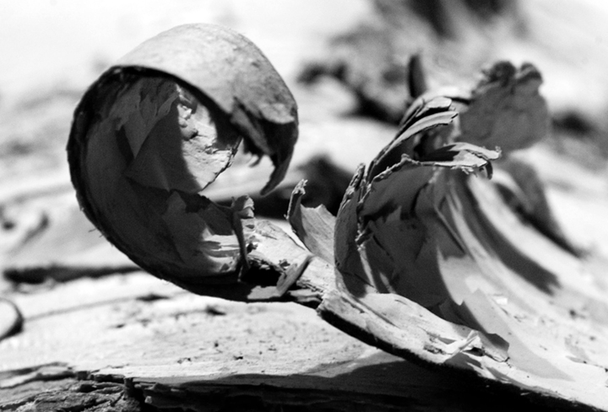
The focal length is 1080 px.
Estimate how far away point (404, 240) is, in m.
0.192
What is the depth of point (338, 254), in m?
0.174
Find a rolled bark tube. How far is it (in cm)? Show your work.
Pixel: (179, 148)
Opposite edges: (143, 267), (217, 26)
Apparent span = √((217 - 143)² + (267 - 26)²) = 252 px
Actual span ≈ 4.0 cm
Distance from the camera = focal length · actual span / apparent span = 1080 · 4.0 / 252 = 17.1 cm
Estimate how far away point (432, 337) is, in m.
0.169
